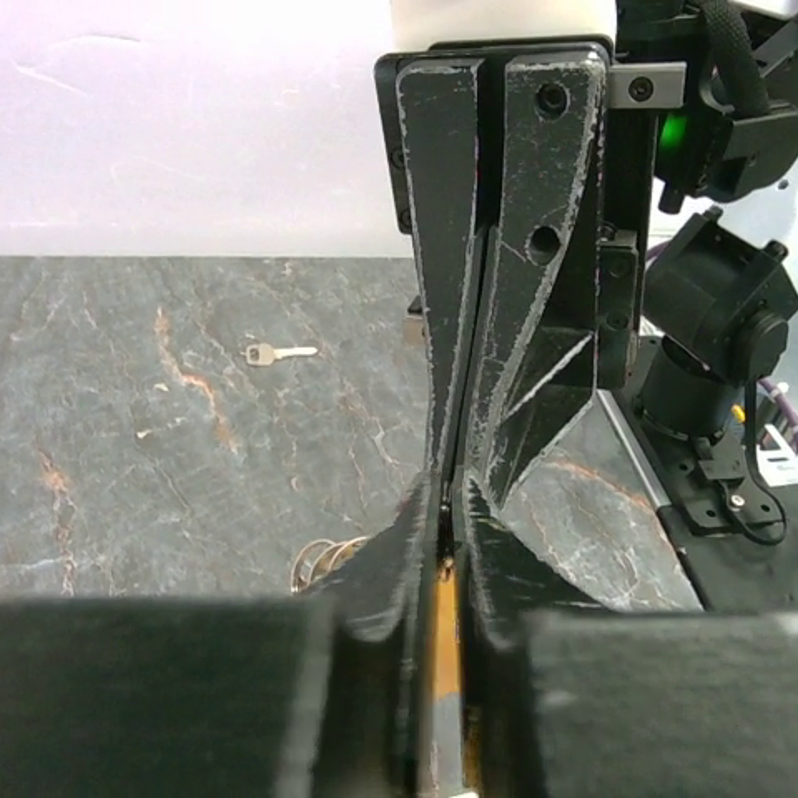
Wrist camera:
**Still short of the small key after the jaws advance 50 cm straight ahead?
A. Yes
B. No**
B

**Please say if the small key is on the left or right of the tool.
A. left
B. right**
A

